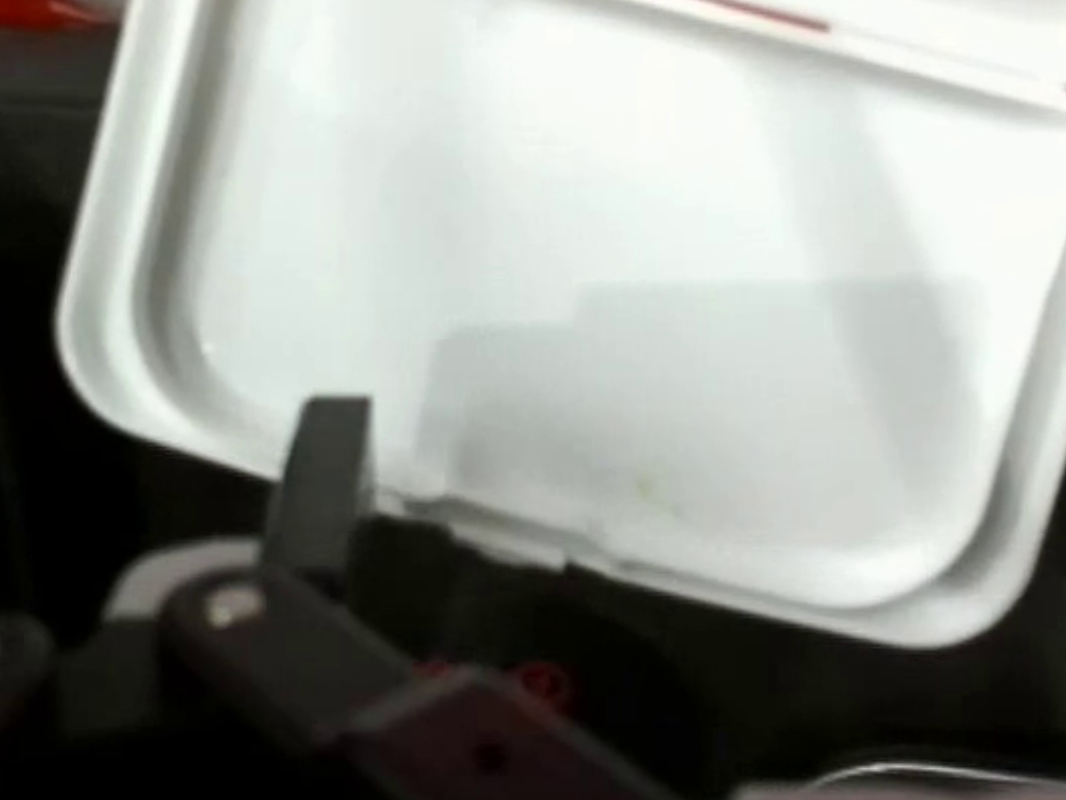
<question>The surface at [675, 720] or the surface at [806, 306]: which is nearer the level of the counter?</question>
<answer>It's the surface at [675, 720].</answer>
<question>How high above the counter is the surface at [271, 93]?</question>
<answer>Its height is 63 mm.</answer>
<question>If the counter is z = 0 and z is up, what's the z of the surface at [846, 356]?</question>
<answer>It's 63 mm up.</answer>
